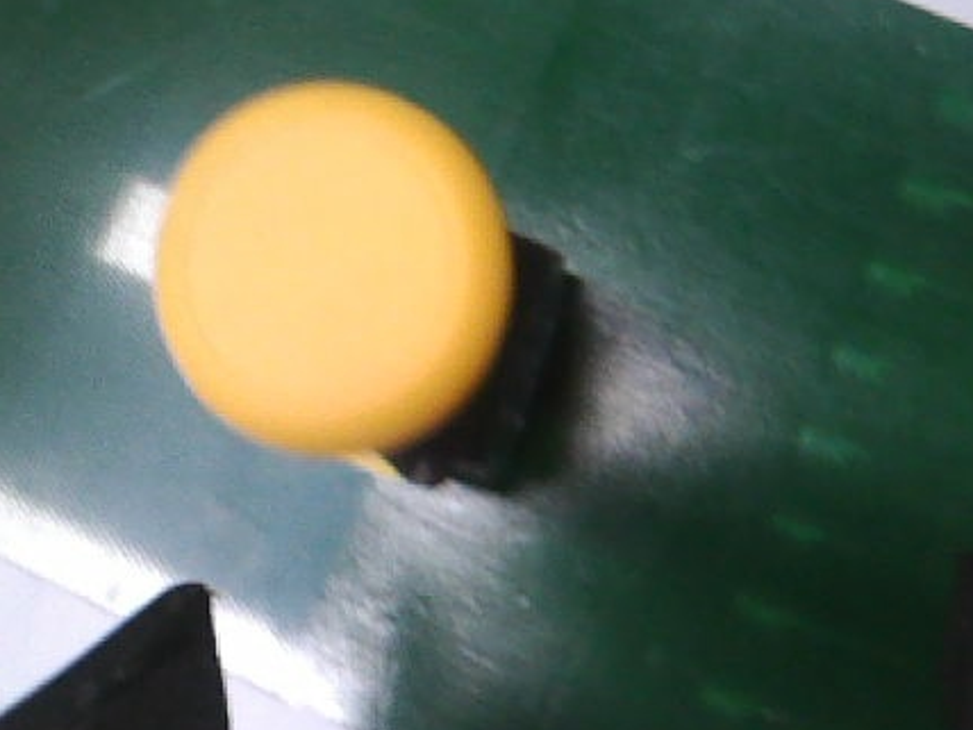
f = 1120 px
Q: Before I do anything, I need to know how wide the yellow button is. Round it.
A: About 3 centimetres
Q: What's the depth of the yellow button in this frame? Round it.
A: About 10 centimetres
